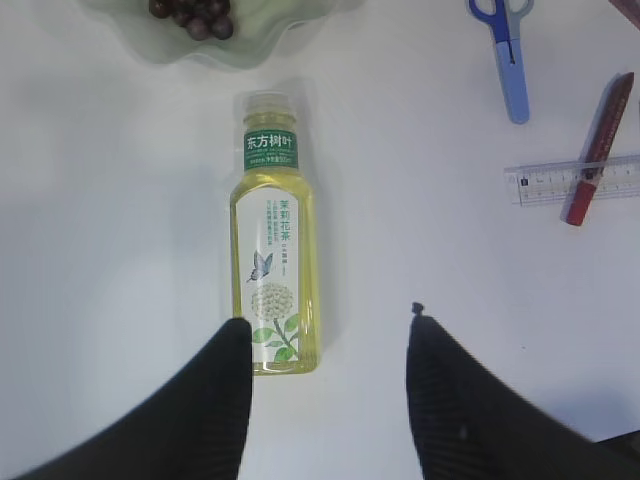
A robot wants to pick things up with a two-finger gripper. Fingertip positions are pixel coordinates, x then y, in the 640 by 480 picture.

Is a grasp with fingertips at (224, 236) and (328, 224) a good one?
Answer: Yes

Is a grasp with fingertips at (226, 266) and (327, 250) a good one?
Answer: Yes

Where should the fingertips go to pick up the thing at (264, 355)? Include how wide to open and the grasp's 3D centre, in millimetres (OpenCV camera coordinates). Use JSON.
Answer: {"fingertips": [[222, 232], [328, 226]], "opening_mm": 80, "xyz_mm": [-34, 4, 371]}

